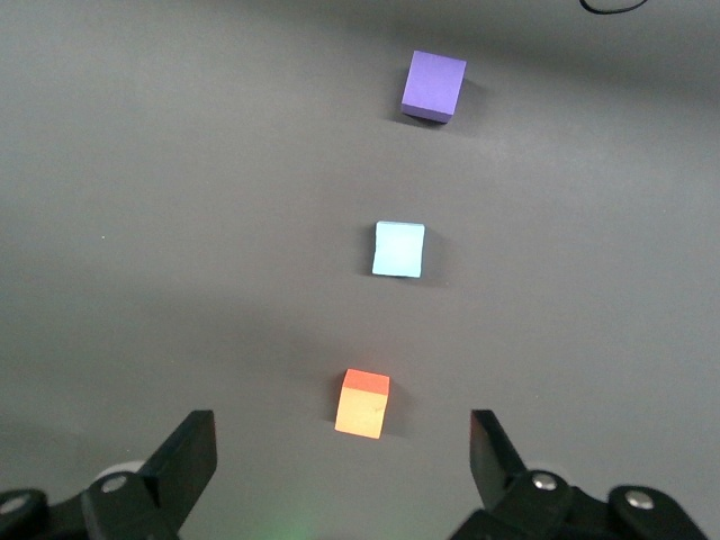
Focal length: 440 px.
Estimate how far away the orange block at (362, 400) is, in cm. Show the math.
Actual size: about 8.3 cm
Endpoints: (356, 434), (368, 372)
Apparent size = sqrt((368 - 356)^2 + (434 - 372)^2) = 63 px
Depth = focal length * actual size / apparent size = 440 * 8.3 / 63 = 58.0 cm
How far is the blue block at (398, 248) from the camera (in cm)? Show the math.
Actual size: about 6.6 cm
Endpoints: (396, 277), (400, 223)
Apparent size = sqrt((400 - 396)^2 + (277 - 223)^2) = 54 px
Depth = focal length * actual size / apparent size = 440 * 6.6 / 54 = 53.8 cm
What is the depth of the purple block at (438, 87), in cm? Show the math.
Actual size: about 6.2 cm
Endpoints: (407, 80), (459, 93)
Apparent size = sqrt((459 - 407)^2 + (93 - 80)^2) = 54 px
Depth = focal length * actual size / apparent size = 440 * 6.2 / 54 = 50.5 cm
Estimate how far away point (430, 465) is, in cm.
63.1
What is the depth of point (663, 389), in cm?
58.8
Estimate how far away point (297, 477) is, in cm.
65.2
